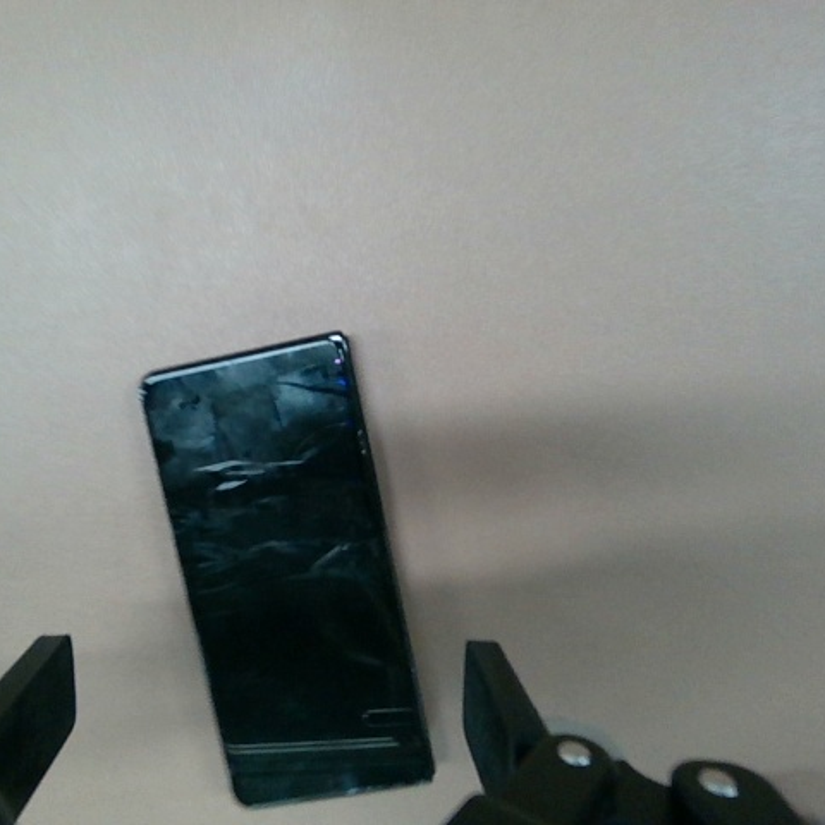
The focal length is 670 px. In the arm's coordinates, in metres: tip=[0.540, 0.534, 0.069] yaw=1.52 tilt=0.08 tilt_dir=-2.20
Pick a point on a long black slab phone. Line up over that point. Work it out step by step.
Long black slab phone: at (284, 576)
Going straight down, the gripper lands at: (298, 576)
Gap right in the picture: about -0.005 m
Gap up in the picture: about 0.000 m
Picture right, in the arm's axes = (cos(yaw), sin(yaw)) = (cos(1.52), sin(1.52)) = (0.051, 0.999)
Picture up, in the arm's axes = (-sin(yaw), cos(yaw)) = (-0.999, 0.051)
Move = gap right * picture right + gap up * picture up = -0.005 * (0.051, 0.999) + 0.000 * (-0.999, 0.051) = (0.000, -0.005) m
Target = tip + move = (0.540, 0.534) + (0.000, -0.005) = (0.540, 0.529) m
Distance to move = sqrt(0.000^2 + (-0.005)^2) = 0.005 m
Lined up before moving (within 0.02 m)? 0.005 < 0.02, so yes
